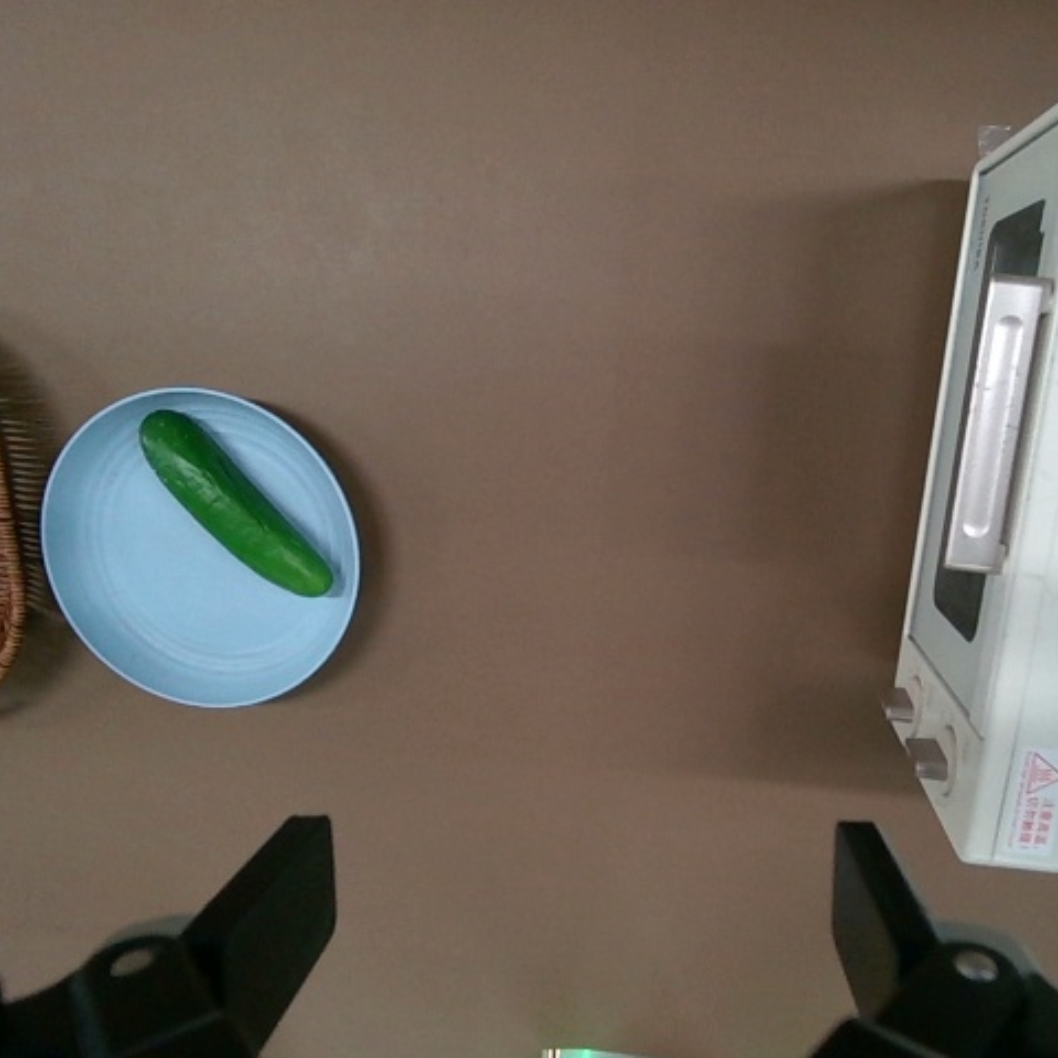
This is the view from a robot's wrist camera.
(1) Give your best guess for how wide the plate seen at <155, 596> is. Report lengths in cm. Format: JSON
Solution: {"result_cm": 22.5}
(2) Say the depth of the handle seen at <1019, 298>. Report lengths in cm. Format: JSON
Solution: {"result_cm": 37.0}
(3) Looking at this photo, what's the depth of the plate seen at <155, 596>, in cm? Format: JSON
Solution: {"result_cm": 61.2}
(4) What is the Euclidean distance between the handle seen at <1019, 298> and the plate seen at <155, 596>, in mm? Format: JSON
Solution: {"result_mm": 594}
